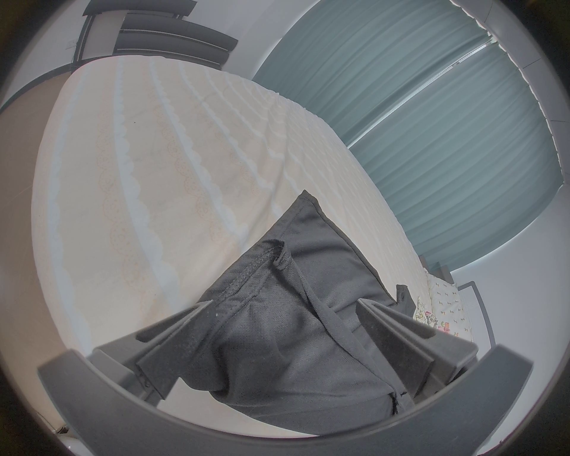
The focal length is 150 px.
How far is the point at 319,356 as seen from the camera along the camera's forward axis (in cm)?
12.7

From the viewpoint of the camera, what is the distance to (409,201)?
1241 mm

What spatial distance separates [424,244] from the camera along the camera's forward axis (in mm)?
1314

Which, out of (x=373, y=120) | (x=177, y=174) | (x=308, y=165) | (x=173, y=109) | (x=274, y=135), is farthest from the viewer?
(x=373, y=120)

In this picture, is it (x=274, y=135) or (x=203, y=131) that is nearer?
(x=203, y=131)

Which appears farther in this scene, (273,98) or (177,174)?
(273,98)

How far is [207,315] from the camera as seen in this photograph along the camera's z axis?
0.270 ft

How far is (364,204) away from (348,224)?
240 mm

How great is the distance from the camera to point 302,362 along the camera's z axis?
0.371 ft

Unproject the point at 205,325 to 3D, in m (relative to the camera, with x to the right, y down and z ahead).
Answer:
(-0.049, 0.061, 0.080)

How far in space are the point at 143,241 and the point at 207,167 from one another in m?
0.11

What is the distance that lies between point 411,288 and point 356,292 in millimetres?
560

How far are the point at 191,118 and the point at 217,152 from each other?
0.08 m

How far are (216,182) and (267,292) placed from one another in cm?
13.0

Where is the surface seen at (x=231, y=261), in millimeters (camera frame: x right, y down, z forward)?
(-47, 30, 132)

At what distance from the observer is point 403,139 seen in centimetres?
105.7

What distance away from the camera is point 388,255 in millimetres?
449

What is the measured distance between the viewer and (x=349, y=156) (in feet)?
2.93

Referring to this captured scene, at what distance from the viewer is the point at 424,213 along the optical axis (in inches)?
47.32

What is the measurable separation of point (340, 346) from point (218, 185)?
237 millimetres

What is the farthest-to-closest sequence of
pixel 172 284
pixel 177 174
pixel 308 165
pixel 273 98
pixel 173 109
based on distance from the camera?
pixel 273 98 > pixel 308 165 > pixel 173 109 > pixel 177 174 > pixel 172 284

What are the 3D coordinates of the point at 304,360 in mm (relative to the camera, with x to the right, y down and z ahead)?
(19, 124, 115)

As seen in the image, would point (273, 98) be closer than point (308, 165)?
No
